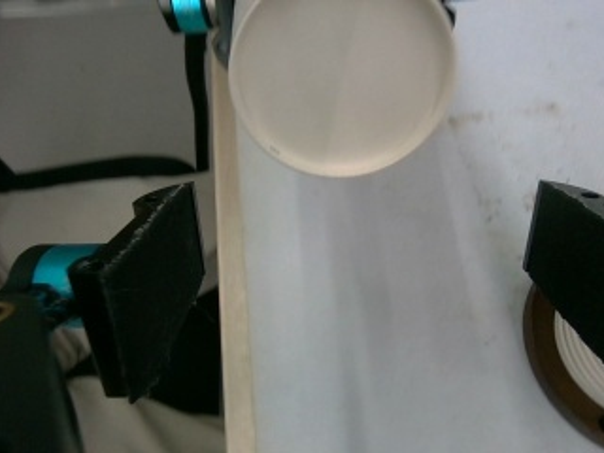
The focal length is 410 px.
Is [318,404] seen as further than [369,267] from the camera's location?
No

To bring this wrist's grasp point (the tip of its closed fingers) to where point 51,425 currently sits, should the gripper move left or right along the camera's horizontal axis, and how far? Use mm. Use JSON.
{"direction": "left", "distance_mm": 45}

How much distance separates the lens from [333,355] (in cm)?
20.8

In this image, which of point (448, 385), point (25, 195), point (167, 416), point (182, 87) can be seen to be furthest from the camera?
point (182, 87)

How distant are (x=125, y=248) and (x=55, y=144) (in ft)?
3.88

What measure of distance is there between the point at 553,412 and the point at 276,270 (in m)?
0.15

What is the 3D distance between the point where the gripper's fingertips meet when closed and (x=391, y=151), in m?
0.04

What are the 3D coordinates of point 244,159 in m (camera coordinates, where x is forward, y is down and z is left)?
(0.264, -0.042, 0.036)

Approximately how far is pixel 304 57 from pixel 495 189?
161 millimetres

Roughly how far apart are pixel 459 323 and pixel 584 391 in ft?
0.20

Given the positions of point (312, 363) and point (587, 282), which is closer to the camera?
point (587, 282)

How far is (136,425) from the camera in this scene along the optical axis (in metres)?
0.34

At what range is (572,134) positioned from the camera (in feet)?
0.82

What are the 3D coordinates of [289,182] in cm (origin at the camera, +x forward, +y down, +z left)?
(25.3, -2.7, 0.7)

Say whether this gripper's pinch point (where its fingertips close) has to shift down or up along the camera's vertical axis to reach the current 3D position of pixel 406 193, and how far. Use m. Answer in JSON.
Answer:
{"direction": "up", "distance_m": 0.026}

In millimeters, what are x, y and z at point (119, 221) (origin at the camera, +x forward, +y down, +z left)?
(418, -5, 179)

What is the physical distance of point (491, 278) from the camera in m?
0.22

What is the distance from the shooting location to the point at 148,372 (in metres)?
0.08

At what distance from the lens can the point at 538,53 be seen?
0.922 feet

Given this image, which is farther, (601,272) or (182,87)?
(182,87)

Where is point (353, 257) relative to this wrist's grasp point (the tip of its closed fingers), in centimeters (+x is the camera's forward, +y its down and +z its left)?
(11.8, 1.1, -1.2)

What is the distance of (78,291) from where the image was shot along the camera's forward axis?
70mm

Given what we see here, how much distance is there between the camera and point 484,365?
0.20m

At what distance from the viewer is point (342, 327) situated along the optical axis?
0.21m

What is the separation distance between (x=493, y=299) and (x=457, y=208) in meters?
0.06

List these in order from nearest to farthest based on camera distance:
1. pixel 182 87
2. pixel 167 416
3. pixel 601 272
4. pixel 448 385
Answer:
pixel 601 272 → pixel 448 385 → pixel 167 416 → pixel 182 87

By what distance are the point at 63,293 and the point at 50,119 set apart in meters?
1.24
